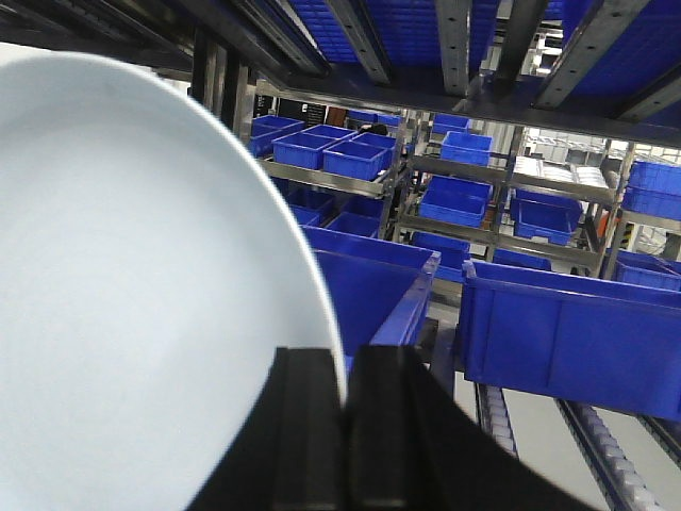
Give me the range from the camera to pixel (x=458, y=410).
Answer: roughly 3.6 in
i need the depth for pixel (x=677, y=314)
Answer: roughly 29.4 in
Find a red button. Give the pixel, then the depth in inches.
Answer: not found
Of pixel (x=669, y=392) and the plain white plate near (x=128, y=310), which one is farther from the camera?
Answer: pixel (x=669, y=392)
